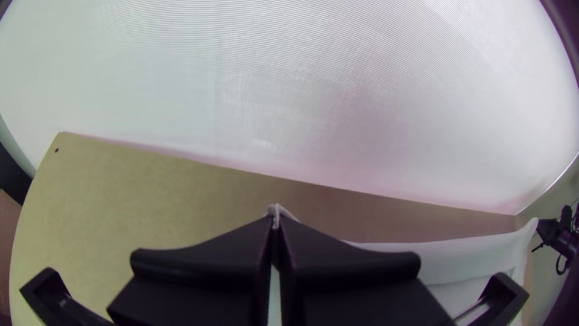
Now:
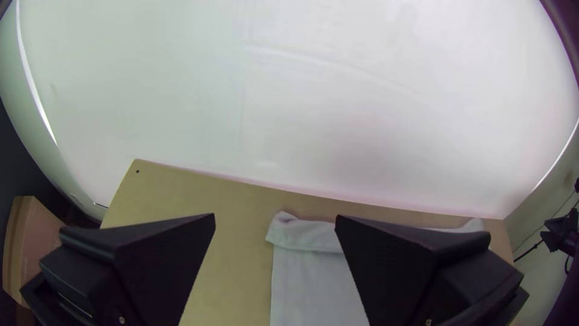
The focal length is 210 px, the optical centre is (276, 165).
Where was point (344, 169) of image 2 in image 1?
[399, 141]
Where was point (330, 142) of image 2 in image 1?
[389, 80]
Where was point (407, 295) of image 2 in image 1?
on the gripper
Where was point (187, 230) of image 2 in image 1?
on the gripper
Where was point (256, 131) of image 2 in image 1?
[228, 48]
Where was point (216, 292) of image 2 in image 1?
out of view
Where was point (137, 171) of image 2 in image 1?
[57, 150]
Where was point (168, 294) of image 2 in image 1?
on the gripper
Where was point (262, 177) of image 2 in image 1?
[244, 151]
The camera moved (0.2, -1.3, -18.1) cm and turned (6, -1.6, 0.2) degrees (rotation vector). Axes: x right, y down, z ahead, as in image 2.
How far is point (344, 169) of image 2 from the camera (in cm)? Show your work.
Match in image 1: (399, 141)
Lens distortion: too large to triangulate
Estimated depth ≈ 34.8 cm
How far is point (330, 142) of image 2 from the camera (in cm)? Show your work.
Match in image 1: (389, 80)
Lens distortion: too large to triangulate
Estimated depth ≈ 30.9 cm
